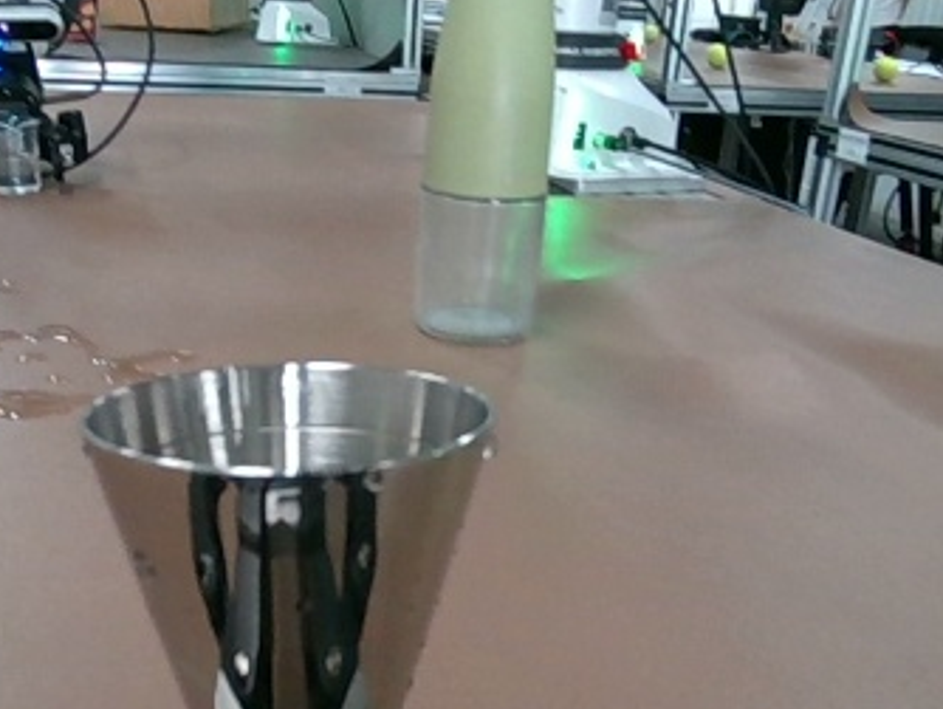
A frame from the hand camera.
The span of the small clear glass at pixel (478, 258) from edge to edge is 68 mm.
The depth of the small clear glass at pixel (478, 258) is 618 mm.
